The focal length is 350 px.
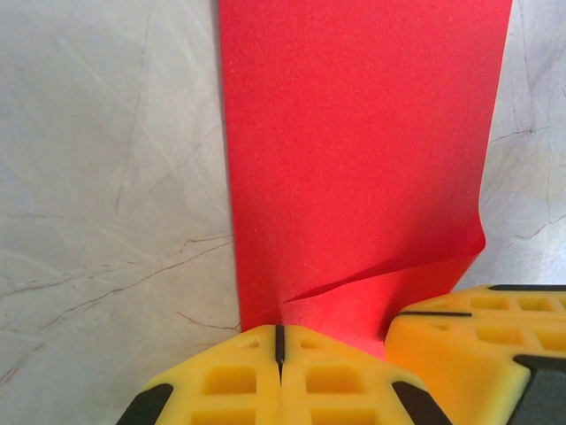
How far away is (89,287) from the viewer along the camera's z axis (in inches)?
2.60

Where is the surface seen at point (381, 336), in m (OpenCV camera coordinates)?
(0.034, 0.041, 0.115)

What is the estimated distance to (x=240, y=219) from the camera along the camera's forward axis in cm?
7.8

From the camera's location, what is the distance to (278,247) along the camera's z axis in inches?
3.38

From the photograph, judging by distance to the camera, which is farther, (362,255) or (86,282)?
(362,255)

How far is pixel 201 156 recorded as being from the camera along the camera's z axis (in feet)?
0.230

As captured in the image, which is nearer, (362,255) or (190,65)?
(190,65)

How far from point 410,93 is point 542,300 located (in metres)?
0.076

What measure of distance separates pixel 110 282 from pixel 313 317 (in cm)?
5.5

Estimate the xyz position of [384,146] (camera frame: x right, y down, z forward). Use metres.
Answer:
(0.029, -0.018, 0.095)

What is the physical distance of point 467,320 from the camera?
0.099 metres

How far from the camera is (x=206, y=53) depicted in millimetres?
65

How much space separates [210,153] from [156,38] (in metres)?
0.022

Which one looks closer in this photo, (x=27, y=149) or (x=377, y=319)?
(x=27, y=149)

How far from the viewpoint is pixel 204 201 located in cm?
7.3

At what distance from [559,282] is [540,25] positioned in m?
0.144

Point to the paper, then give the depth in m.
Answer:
[354,159], 0.091 m

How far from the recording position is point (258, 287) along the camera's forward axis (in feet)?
0.282
